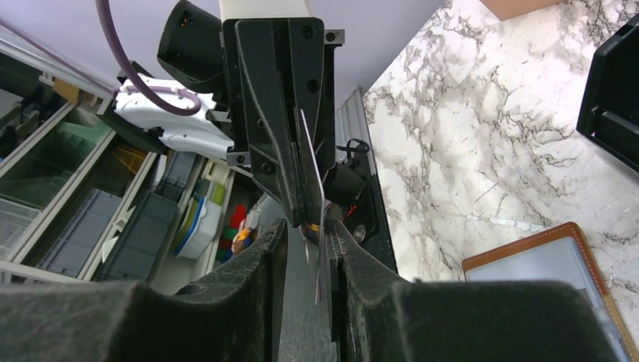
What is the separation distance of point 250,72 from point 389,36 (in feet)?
1.778

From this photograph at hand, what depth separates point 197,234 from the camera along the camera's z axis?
222.6cm

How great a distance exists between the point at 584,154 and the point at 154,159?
105.03 inches

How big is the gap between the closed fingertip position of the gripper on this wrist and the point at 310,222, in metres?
0.013

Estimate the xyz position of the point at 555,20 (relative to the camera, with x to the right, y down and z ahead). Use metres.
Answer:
(0.252, -0.175, 0.347)

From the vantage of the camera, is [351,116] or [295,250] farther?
[351,116]

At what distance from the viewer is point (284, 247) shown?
0.114 meters

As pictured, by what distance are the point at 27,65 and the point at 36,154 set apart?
807mm

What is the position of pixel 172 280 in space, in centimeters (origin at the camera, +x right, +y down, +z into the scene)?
(-101.8, 66.3, 220.7)

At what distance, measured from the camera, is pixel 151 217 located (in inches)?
80.29

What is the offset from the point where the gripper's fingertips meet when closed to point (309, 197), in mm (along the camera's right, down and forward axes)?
(0, -11, 15)

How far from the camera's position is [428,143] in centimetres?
44.8

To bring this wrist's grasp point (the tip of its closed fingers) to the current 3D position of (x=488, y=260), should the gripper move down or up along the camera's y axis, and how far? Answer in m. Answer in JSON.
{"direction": "down", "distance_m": 0.052}

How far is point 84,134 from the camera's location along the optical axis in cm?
231.4

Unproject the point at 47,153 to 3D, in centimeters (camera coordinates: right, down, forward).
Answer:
(-177.9, -19.3, 208.8)

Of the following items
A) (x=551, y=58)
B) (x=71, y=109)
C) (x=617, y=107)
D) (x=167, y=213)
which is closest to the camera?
(x=617, y=107)

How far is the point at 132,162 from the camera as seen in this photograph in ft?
7.997

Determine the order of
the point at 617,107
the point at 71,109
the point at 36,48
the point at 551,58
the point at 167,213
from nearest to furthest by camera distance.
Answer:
the point at 617,107 < the point at 551,58 < the point at 36,48 < the point at 167,213 < the point at 71,109

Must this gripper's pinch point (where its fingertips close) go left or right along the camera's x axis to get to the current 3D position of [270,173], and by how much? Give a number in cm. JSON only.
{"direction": "left", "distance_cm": 2.7}

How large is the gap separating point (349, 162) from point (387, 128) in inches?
3.68

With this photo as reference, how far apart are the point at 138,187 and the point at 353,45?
209.3 cm

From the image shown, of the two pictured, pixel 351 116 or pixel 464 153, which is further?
pixel 351 116

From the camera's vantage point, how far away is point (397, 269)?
1.311 feet

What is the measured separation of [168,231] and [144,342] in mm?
2249

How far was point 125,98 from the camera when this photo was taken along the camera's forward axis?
16.80 inches

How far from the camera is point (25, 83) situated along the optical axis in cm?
236.1

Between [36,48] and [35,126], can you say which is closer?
[36,48]
